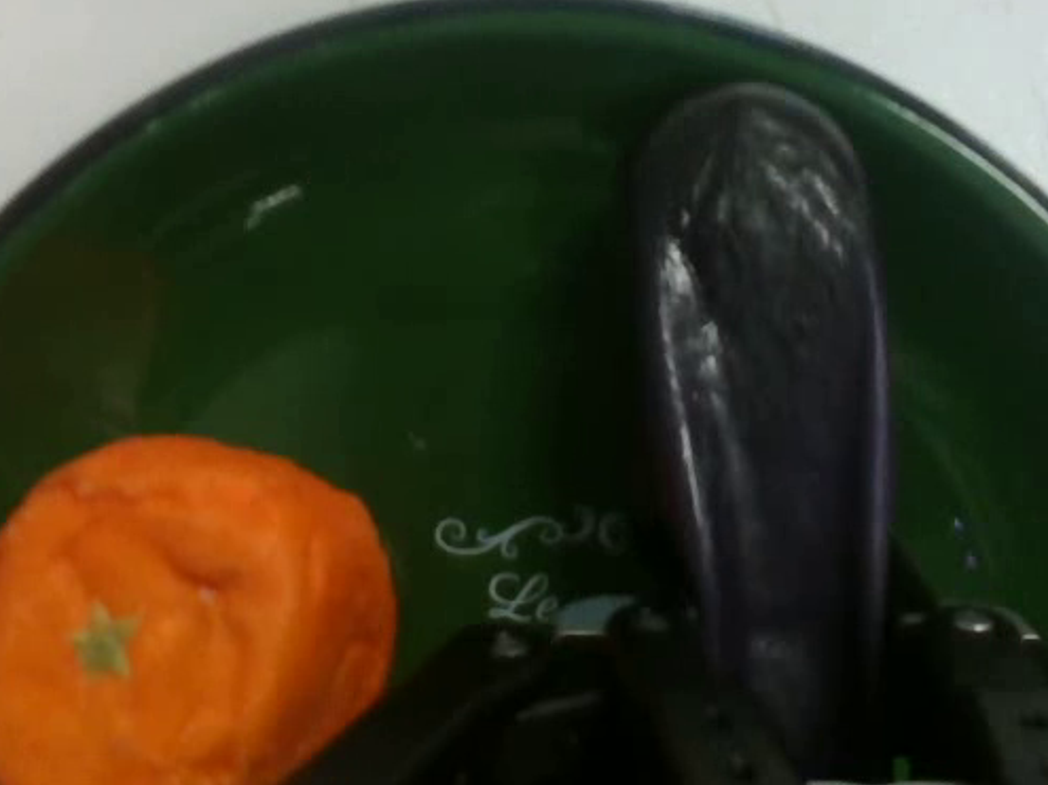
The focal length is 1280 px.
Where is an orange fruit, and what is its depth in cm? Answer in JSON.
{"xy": [178, 642], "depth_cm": 17.7}
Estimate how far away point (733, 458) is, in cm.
15.8
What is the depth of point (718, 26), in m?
0.21
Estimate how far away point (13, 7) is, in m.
0.24
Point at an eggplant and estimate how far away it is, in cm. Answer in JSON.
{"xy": [761, 394], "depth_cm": 15.9}
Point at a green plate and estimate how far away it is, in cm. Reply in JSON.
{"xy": [401, 225], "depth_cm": 23.1}
